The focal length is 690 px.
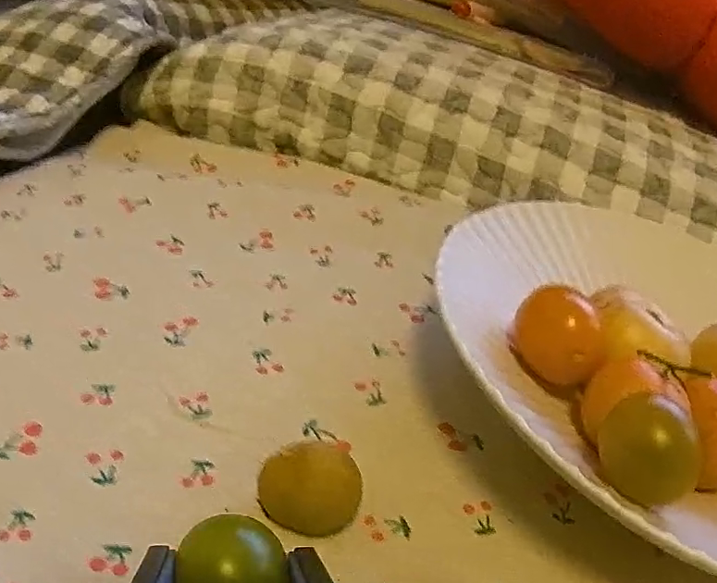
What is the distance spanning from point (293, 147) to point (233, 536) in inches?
12.28

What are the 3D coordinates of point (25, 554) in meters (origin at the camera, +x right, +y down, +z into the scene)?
(-0.090, 0.070, 0.161)

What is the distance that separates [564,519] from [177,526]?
4.85 inches

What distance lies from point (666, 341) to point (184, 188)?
24.5cm

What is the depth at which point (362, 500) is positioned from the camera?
0.620ft

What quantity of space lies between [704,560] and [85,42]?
1.361 feet

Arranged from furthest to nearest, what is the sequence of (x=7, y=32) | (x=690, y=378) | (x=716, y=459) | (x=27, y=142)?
(x=7, y=32) → (x=27, y=142) → (x=690, y=378) → (x=716, y=459)

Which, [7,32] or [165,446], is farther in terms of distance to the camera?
[7,32]

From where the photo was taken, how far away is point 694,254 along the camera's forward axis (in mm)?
312

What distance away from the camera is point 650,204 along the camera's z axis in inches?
13.93

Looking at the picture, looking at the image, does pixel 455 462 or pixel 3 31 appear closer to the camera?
pixel 455 462

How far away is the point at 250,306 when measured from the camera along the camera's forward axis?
27.8 cm

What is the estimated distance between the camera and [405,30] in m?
0.471

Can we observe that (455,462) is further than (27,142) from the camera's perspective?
No

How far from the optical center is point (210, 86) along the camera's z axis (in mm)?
404

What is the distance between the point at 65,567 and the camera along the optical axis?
0.161 metres

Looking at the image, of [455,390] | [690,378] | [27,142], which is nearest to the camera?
[690,378]

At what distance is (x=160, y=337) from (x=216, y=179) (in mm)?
138

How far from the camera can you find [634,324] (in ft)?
0.762

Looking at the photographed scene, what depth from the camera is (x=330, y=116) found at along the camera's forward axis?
39.5 cm

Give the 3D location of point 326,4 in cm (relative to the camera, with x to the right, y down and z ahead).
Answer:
(-1.7, -22.7, 51.0)

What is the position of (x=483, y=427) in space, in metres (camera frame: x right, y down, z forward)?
(0.045, 0.047, 0.240)

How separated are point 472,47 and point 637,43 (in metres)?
0.120
